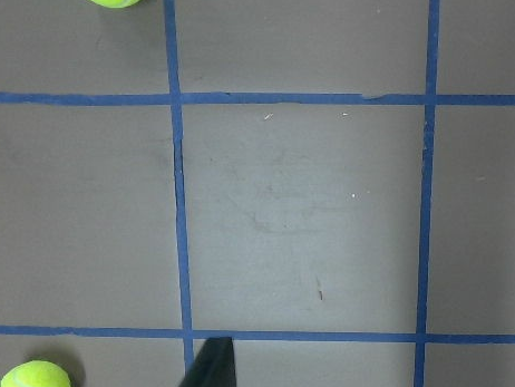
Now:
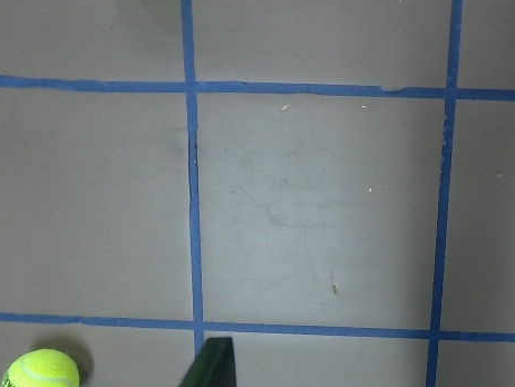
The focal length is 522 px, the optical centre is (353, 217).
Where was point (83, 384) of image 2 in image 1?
out of view
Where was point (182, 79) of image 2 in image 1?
[166, 91]
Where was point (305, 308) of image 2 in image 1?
[293, 314]
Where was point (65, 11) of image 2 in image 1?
[51, 28]
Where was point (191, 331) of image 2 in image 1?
[180, 340]
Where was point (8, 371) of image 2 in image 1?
[0, 384]
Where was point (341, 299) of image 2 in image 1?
[328, 304]
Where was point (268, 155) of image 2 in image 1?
[252, 164]
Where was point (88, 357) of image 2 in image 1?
[80, 367]
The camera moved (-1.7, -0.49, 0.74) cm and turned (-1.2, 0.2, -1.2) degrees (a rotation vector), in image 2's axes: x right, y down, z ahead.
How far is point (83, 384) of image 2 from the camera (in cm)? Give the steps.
In image 1: out of view, so can't triangulate
Depth ~ 54.7 cm
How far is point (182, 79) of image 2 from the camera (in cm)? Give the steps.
In image 1: (166, 91)
Lens distortion: small
Without the rotation = (166, 91) rotated by (1.2, -0.2, 1.2) degrees = (166, 75)
Shift in x = 166 - 182 = -16 px
Pixels from centre = 166 - 353 = -187 px
Depth = (focal length * move right - pixels from centre * move ahead) / shift = (522 * (-1.7) - (-187) * 0.74) / (-16) = (-887.4 - (-138.38)) / (-16) = -749.02 / (-16) = 46.8 cm
